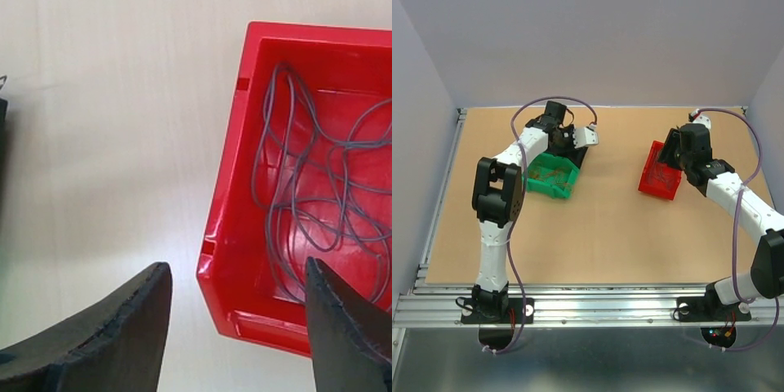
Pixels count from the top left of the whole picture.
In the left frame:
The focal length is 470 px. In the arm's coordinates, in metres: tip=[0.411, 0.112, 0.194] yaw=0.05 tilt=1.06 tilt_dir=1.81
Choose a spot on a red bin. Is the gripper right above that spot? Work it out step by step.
Red bin: pixel (227, 207)
Spot straight below the gripper: (328, 276)
Offset right in the picture ≈ -0.038 m
Offset up in the picture ≈ 0.036 m
Picture right, in the arm's axes = (cos(yaw), sin(yaw)) = (cos(0.05), sin(0.05)) = (0.999, 0.050)
Picture up, in the arm's axes = (-sin(yaw), cos(yaw)) = (-0.050, 0.999)
Move = offset right * picture right + offset up * picture up = -0.038 * (0.999, 0.050) + 0.036 * (-0.050, 0.999) = (-0.040, 0.034) m
Goal = tip + move = (0.411, 0.112) + (-0.040, 0.034) = (0.371, 0.146) m
Distance to move = sqrt((-0.040)^2 + 0.034^2) = 0.052 m
Lined up (within 0.02 m)? 0.052 >= 0.02, so no
